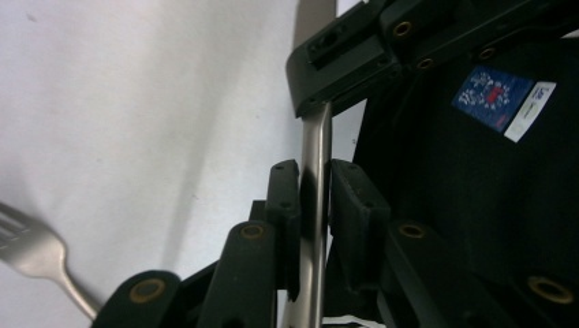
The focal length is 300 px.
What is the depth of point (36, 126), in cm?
14.7
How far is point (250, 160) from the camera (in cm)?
17.7
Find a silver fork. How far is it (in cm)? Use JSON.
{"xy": [33, 249], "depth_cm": 14.7}
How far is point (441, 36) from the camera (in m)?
0.077
